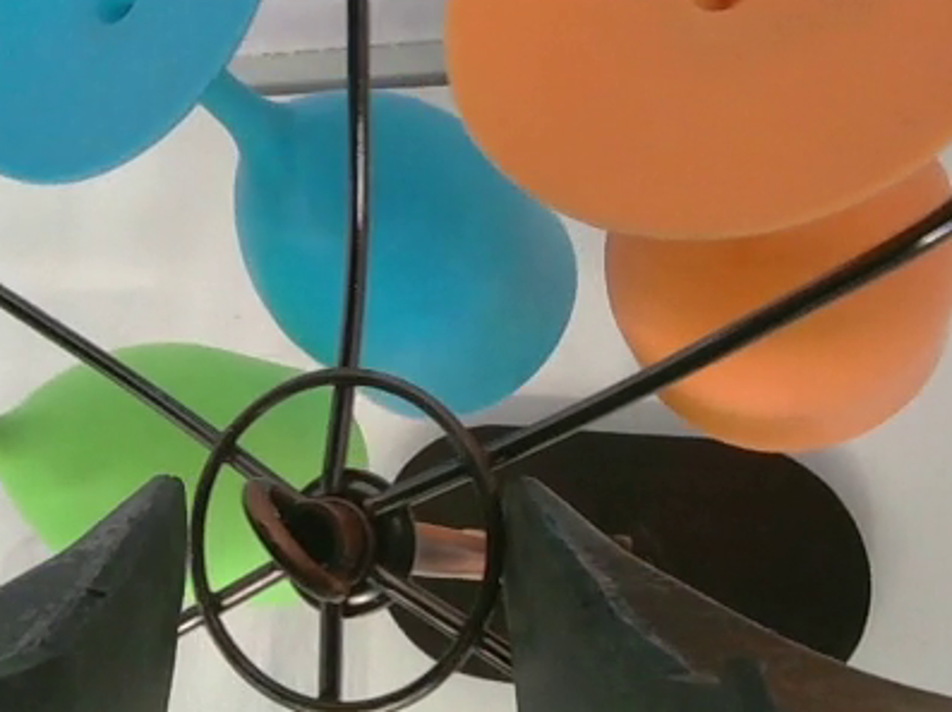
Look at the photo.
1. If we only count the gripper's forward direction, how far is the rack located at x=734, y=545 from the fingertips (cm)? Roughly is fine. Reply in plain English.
The approach-axis offset between the TCP and the rack located at x=734, y=545 is 12 centimeters.
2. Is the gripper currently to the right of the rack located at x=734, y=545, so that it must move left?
No
